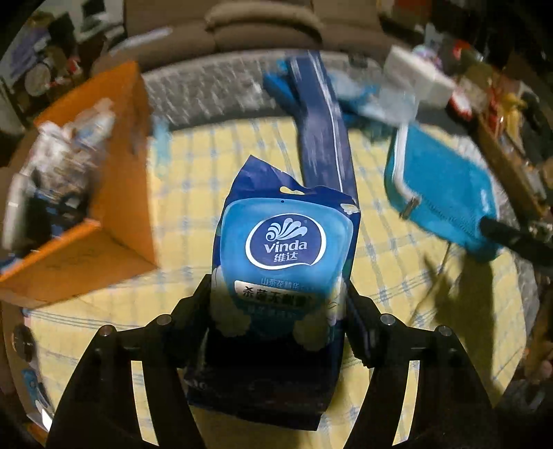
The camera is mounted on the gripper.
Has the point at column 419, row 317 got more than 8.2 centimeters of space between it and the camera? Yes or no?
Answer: yes
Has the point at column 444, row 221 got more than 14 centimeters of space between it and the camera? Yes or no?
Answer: yes
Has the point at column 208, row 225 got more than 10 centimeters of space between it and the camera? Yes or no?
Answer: yes
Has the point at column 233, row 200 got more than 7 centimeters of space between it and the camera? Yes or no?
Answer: yes
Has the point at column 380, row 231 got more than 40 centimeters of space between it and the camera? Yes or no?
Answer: no
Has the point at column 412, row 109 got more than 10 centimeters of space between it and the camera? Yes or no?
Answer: yes
